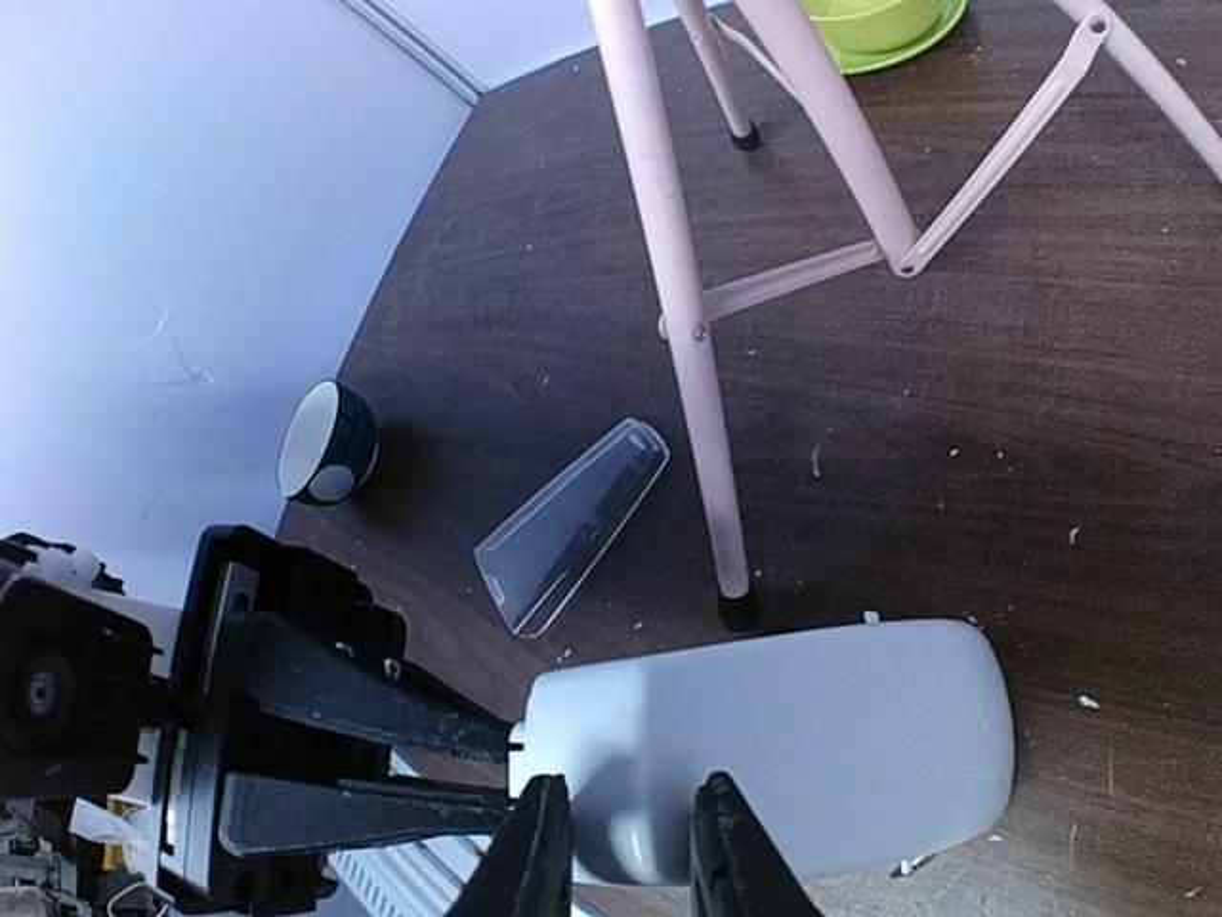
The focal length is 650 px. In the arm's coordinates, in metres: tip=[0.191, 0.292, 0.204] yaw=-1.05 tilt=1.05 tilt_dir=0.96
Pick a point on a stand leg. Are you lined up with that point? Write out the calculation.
Stand leg: at (621, 33)
Where the gripper would land if lowered straight down: (631, 801)
Error right in the picture ≈ 0.021 m
Error up in the picture ≈ 0.165 m
Picture right, in the arm's axes = (cos(yaw), sin(yaw)) = (cos(-1.05), sin(-1.05)) = (0.498, -0.867)
Picture up, in the arm's axes = (-sin(yaw), cos(yaw)) = (0.867, 0.498)
Move = error right × picture right + error up × picture up = 0.021 × (0.498, -0.867) + 0.165 × (0.867, 0.498) = (0.154, 0.064) m
Target = tip + move = (0.191, 0.292) + (0.154, 0.064) = (0.345, 0.356) m
Length of the move = √(0.154² + 0.064²) = 0.167 m
Lined up (within 0.02 m)? 0.167 ≥ 0.02, so no
